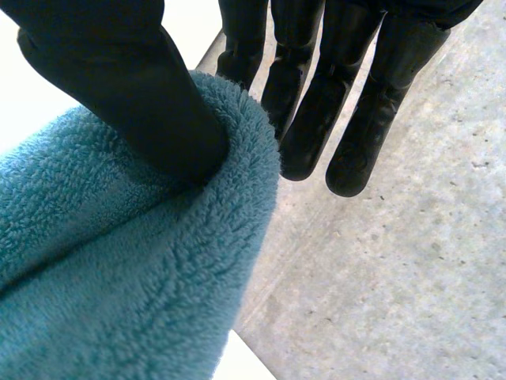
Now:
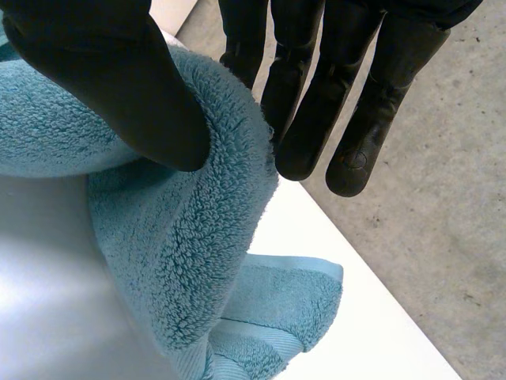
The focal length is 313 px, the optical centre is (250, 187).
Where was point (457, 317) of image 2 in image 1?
out of view
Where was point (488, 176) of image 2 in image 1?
[426, 329]
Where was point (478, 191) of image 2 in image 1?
[422, 346]
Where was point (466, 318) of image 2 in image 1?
out of view
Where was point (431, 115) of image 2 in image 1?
[360, 268]
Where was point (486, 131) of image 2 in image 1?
[412, 282]
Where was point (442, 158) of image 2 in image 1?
[380, 312]
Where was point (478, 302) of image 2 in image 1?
out of view
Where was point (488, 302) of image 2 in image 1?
out of view
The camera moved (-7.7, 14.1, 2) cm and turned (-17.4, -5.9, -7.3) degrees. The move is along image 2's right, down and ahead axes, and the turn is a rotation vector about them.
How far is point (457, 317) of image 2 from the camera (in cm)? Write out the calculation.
Same point in image 1: out of view, so can't triangulate
Estimated depth ≈ 56.2 cm
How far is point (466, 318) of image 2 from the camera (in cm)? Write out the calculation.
Same point in image 1: out of view, so can't triangulate
Estimated depth ≈ 55.5 cm
